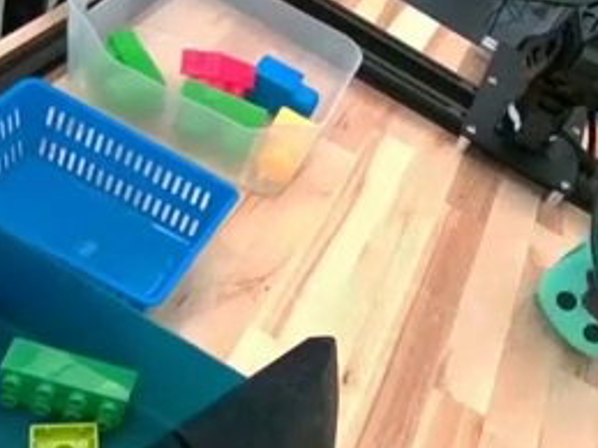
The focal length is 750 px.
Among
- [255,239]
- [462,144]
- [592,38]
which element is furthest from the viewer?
[462,144]

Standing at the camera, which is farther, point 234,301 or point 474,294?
point 474,294

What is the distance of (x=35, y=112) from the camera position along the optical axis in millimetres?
512

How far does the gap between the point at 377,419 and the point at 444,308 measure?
12.2 cm

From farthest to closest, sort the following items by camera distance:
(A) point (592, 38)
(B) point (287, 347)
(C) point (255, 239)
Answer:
(A) point (592, 38)
(C) point (255, 239)
(B) point (287, 347)

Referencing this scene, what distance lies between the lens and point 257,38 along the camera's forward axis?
71.0 cm

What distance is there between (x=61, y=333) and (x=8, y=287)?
0.122 ft

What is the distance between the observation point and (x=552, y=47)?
671mm

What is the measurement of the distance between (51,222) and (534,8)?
2365mm

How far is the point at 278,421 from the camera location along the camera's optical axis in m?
0.08

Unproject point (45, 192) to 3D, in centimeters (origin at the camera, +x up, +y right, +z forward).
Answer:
(2.0, -16.1, 51.8)

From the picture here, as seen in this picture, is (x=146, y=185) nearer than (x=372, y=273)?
Yes

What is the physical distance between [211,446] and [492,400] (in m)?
0.49

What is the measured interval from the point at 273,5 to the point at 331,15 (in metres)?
0.10

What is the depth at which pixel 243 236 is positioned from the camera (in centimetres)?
55.2

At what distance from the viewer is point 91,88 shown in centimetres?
57.3

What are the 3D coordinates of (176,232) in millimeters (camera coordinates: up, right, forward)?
(-6, -80, 526)

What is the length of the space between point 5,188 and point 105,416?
178mm

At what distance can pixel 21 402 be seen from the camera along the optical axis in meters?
0.41

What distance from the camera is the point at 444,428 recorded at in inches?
19.54

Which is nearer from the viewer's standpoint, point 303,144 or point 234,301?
point 234,301

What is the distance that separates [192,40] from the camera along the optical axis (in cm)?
67.5

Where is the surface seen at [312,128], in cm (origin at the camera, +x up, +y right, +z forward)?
(7.1, 1.2, 56.5)
